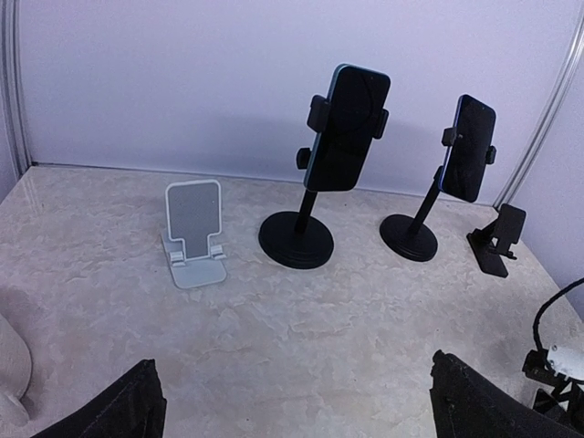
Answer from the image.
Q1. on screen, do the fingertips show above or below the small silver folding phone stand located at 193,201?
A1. below

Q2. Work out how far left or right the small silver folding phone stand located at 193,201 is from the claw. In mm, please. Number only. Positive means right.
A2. -111

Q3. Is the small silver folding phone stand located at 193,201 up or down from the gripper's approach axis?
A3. down

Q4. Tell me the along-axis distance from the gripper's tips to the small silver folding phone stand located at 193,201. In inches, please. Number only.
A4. 10.4

